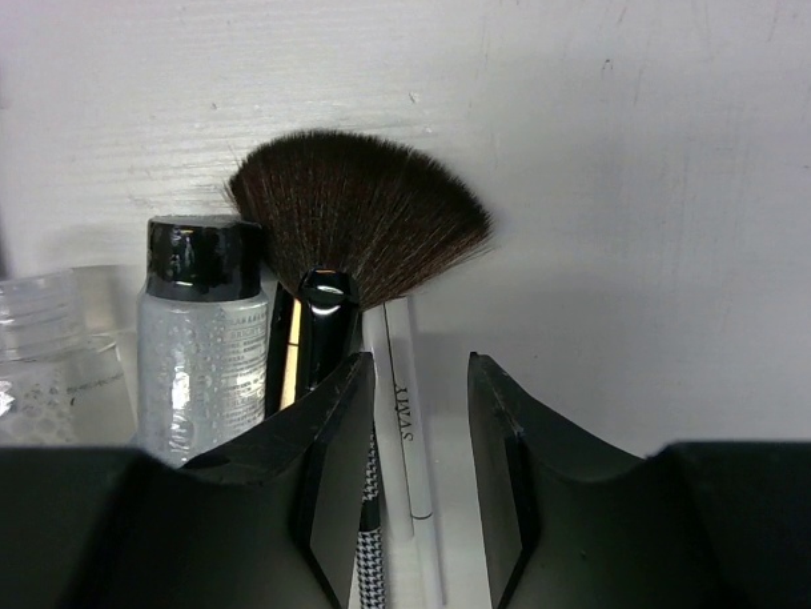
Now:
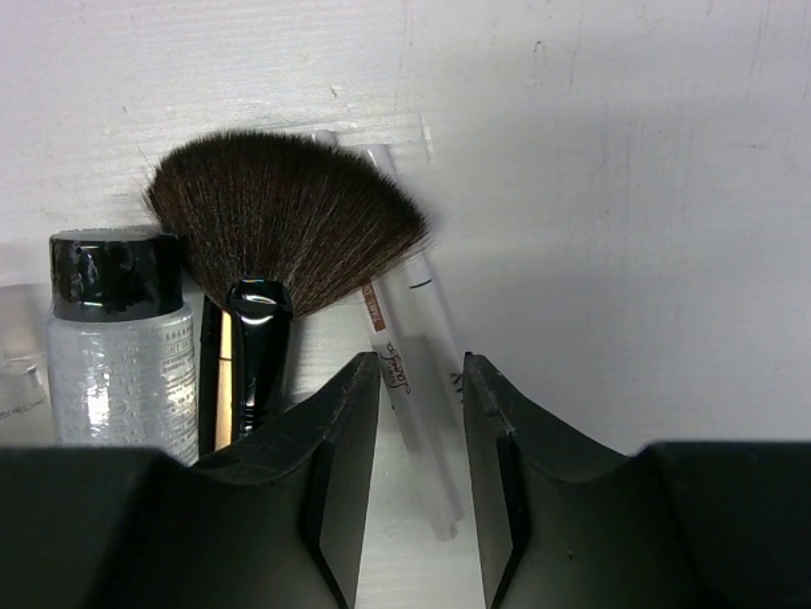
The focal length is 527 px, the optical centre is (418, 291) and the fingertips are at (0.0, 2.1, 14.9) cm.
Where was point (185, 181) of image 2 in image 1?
[269, 175]
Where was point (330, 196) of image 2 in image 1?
[403, 195]
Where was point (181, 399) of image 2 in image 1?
[256, 379]
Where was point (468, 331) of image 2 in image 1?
[523, 330]
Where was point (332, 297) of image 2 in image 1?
[397, 291]
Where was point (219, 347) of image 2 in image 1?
[288, 332]
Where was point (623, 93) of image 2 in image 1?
[685, 112]
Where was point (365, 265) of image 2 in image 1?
[429, 261]
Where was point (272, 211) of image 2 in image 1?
[347, 206]
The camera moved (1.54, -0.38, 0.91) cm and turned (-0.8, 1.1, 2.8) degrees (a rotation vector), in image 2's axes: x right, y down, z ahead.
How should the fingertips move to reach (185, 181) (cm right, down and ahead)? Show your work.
Match in image 1: (269, 175)
Lens distortion: small
Without the rotation = (269, 175) rotated by (0.8, -1.1, -2.8) degrees = (252, 174)
Disparity in x = 252 - 185 = 67 px
Pixels from centre = 252 - 418 = -166 px
Depth = (focal length × move right - pixels from centre × move ahead) / disparity = (527 × 1.54 - (-166) × 0.91) / 67 = (811.58 - (-151.06)) / 67 = 962.64 / 67 = 14.4 cm
Right of the camera = (x - centre x) × depth / focal length = (185 - 418) × 14.4 / 527 = -6.4 cm
Down from the camera = (y - centre y) × depth / focal length = (181 - 291) × 14.4 / 527 = -3.0 cm
From the fingertips = (right, down, depth) - fingertips = (-6.4, -3.0, 14.4) - (0.0, 2.1, 14.9) = (-6.4, -5.1, -0.5) cm
If I closed now, would that point be between the fingertips? no
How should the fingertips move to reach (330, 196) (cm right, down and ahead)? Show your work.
Match in image 1: (403, 195)
Lens distortion: small
Without the rotation = (403, 195) rotated by (0.8, -1.1, -2.8) degrees = (388, 188)
Disparity in x = 388 - 330 = 58 px
Pixels from centre = 388 - 418 = -30 px
Depth = (focal length × move right - pixels from centre × move ahead) / disparity = (527 × 1.54 - (-30) × 0.91) / 58 = (811.58 - (-27.3)) / 58 = 838.88 / 58 = 14.5 cm
Right of the camera = (x - centre x) × depth / focal length = (330 - 418) × 14.5 / 527 = -2.4 cm
Down from the camera = (y - centre y) × depth / focal length = (196 - 291) × 14.5 / 527 = -2.6 cm
From the fingertips = (right, down, depth) - fingertips = (-2.4, -2.6, 14.5) - (0.0, 2.1, 14.9) = (-2.4, -4.7, -0.4) cm
If I closed now, would that point be between the fingertips? no
